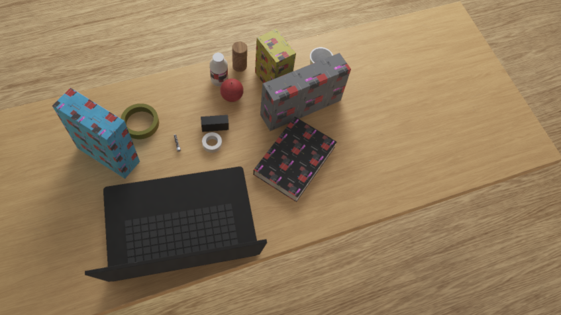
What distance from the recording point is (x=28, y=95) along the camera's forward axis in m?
2.331

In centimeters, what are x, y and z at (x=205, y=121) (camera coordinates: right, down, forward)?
(-20.0, -9.6, 137.4)

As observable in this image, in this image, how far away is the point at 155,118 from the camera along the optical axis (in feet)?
4.536

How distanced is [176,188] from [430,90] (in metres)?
0.790

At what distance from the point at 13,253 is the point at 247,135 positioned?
2.103 feet

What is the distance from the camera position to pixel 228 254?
3.655 ft

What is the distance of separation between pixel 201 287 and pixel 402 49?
1.164m

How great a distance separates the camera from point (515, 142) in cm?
146.3

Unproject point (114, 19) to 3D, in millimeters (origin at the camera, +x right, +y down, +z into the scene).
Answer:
(-828, -688, 2563)

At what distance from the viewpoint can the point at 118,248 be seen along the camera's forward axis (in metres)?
1.229

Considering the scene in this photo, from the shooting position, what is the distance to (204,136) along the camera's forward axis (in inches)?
54.13

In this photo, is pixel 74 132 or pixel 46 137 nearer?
pixel 74 132

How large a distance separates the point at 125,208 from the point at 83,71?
1364 mm

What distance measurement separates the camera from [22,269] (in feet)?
3.946

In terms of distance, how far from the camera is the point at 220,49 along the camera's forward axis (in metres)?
2.530

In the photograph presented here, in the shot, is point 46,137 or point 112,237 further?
point 46,137

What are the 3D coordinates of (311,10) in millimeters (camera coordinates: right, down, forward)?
(163, -767, 2687)

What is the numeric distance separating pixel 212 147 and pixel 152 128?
16.9cm

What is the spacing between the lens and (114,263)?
3.979ft

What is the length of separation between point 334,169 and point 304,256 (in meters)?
0.802

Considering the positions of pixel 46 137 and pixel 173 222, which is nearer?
pixel 173 222
